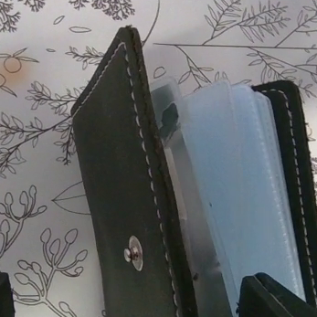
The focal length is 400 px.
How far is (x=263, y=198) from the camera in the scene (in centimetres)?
10.9

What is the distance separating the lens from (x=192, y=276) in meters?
0.093

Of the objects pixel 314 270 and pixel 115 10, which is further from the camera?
pixel 115 10

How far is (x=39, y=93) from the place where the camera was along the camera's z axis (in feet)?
0.509

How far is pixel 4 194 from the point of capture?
0.144 metres

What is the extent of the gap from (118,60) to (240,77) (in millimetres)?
106

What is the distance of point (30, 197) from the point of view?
14.7 cm

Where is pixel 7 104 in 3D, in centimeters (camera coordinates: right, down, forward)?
(-5.9, -2.1, 15.0)

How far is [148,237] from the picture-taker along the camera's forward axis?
3.84 inches

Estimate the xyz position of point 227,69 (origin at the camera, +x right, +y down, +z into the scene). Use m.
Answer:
(0.032, -0.042, 0.189)

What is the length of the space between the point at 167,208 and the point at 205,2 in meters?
0.134

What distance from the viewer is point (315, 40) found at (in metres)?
0.211

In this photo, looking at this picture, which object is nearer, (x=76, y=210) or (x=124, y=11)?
(x=76, y=210)

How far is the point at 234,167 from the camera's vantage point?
10.7 cm

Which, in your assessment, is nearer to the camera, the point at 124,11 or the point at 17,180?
the point at 17,180

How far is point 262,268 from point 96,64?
0.106m

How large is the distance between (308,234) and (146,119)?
59mm
